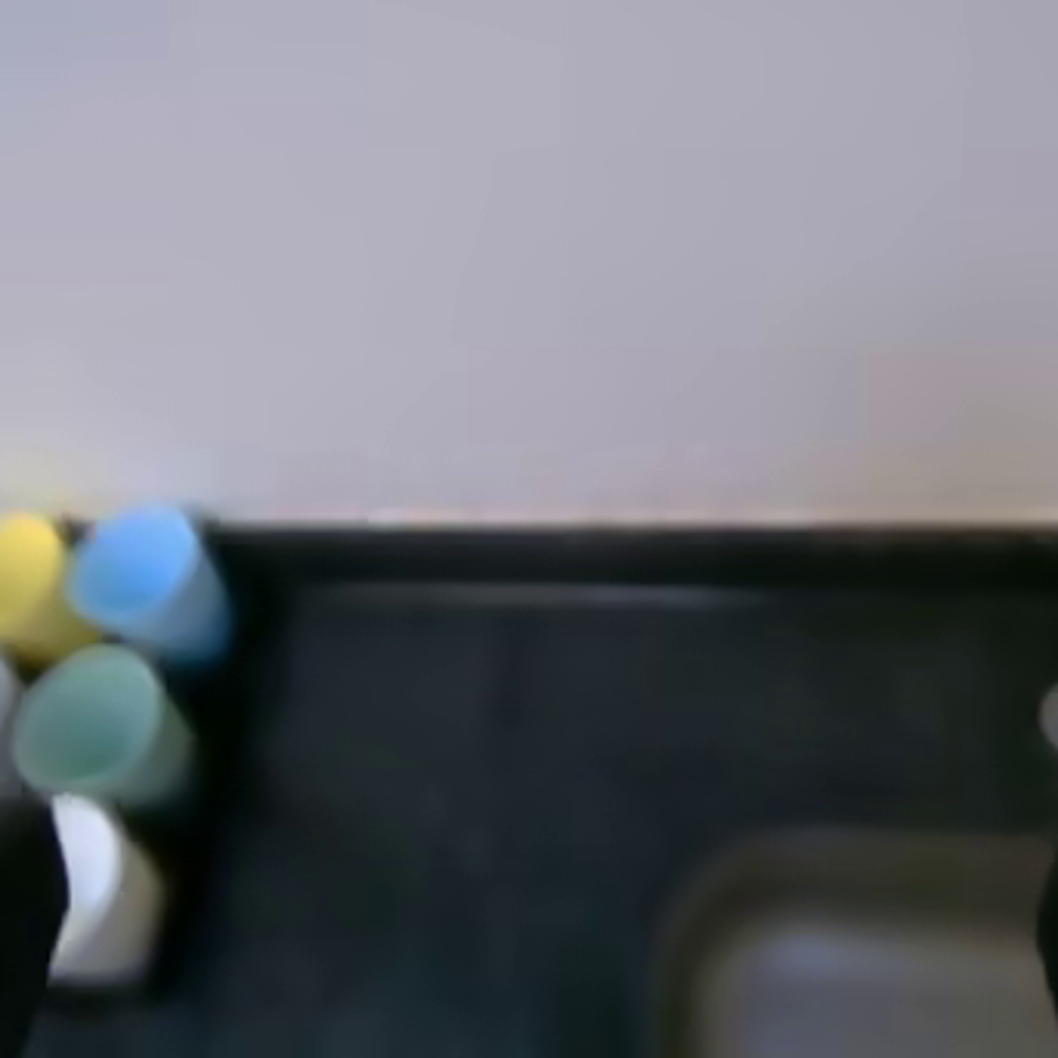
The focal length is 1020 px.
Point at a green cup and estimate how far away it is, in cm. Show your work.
Location: (103, 740)
Edge pixels: (18, 708), (192, 741)
Apparent size = sqrt((192 - 18)^2 + (741 - 708)^2) = 177 px
Actual size: about 8.9 cm
Depth = focal length * actual size / apparent size = 1020 * 8.9 / 177 = 51.3 cm
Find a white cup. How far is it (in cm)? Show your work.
Location: (116, 895)
Edge pixels: (105, 985), (109, 812)
Apparent size = sqrt((109 - 105)^2 + (985 - 812)^2) = 173 px
Actual size: about 8.1 cm
Depth = focal length * actual size / apparent size = 1020 * 8.1 / 173 = 47.8 cm
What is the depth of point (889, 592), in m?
0.564
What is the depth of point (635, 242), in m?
0.397
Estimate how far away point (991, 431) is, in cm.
46.9
